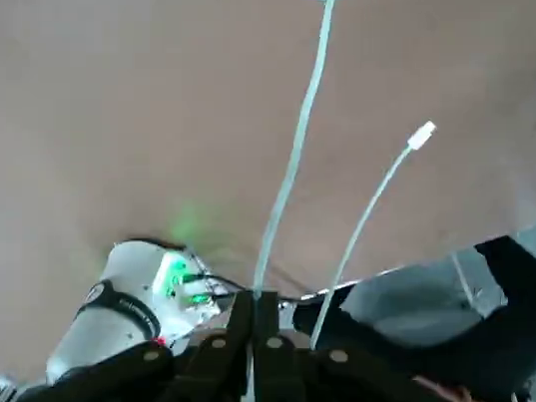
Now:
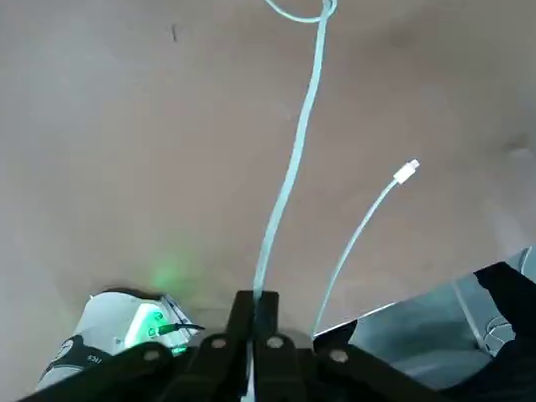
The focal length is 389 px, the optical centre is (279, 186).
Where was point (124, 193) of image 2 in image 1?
[151, 147]
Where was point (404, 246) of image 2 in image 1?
[421, 215]
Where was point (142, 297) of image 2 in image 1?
[166, 247]
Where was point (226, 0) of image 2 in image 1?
out of view
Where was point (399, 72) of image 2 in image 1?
[439, 44]
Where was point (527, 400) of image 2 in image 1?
[510, 358]
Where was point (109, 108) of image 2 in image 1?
[141, 61]
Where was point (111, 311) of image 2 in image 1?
[136, 260]
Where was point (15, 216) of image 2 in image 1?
[42, 164]
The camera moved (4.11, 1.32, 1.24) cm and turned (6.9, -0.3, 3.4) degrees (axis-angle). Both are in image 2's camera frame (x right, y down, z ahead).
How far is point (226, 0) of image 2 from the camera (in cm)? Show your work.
Match in image 1: out of view, so can't triangulate
Estimated depth ≈ 45.7 cm
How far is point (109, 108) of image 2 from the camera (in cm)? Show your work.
Match in image 1: (141, 61)
Lens distortion: small
Corrected for the turn = (141, 61) rotated by (-6.9, 0.3, -3.4) degrees = (142, 119)
Parallax in x = 142 - 109 = 33 px
Pixels from centre = 142 - 279 = -137 px
Depth = (focal length * move right - pixels from centre * move ahead) / parallax = (389 * 4.11 - (-137) * 1.24) / 33 = (1598.79 - (-169.88)) / 33 = 1768.67 / 33 = 53.6 cm
